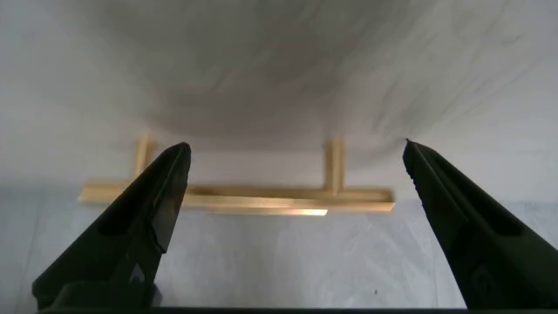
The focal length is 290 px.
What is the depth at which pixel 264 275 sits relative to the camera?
49.6 centimetres

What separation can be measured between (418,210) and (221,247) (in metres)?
0.352

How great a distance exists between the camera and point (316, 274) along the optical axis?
49.2 cm

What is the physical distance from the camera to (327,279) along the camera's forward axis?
0.490 metres

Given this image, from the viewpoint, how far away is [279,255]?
0.498m

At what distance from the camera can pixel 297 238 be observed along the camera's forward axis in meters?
0.500

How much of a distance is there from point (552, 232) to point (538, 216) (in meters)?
0.032

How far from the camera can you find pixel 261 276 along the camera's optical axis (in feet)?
1.627

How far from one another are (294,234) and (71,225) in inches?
16.52

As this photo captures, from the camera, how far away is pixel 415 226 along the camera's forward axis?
49.3cm

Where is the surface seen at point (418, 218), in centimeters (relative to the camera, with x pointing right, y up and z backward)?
(24.5, -11.0, -49.5)

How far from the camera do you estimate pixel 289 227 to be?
1.654 feet

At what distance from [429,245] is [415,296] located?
89mm

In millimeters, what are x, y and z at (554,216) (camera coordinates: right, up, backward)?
(472, -104, -480)

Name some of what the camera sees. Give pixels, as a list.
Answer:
- brass drawer handle (235,196)
